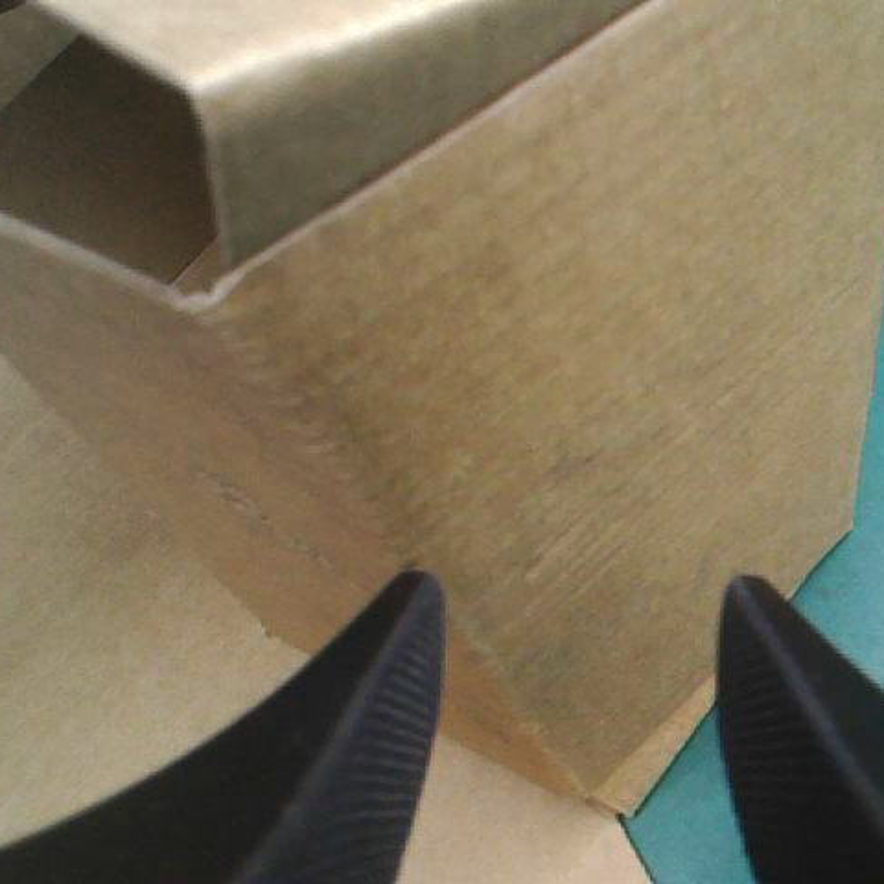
What is the box located at column 483, row 293's position relative to the fingertips, in the tool frame, in centimeters? Number only. Use signs: + is right and up and forward.
[-1.1, 4.8, -0.1]
